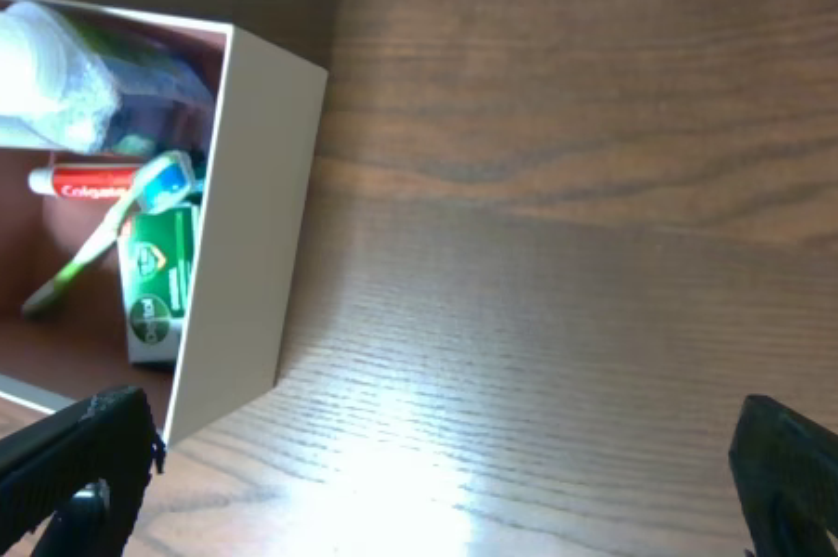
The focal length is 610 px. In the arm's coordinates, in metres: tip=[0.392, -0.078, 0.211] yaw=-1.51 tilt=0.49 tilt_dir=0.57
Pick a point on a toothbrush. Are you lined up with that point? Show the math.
Toothbrush: pixel (162, 186)
Spot straight below the gripper: (545, 288)
Error right in the picture ~ -0.192 m
Error up in the picture ~ 0.051 m
Picture right, in the arm's axes = (cos(yaw), sin(yaw)) = (cos(-1.51), sin(-1.51)) = (0.061, -0.998)
Picture up, in the arm's axes = (-sin(yaw), cos(yaw)) = (0.998, 0.061)
Move = error right * picture right + error up * picture up = -0.192 * (0.061, -0.998) + 0.051 * (0.998, 0.061) = (0.039, 0.195) m
Goal = tip + move = (0.392, -0.078) + (0.039, 0.195) = (0.431, 0.117) m
Length of the move = sqrt(0.039**2 + 0.195**2) = 0.199 m
Lined up (within 0.02 m)? 0.199 >= 0.02, so no
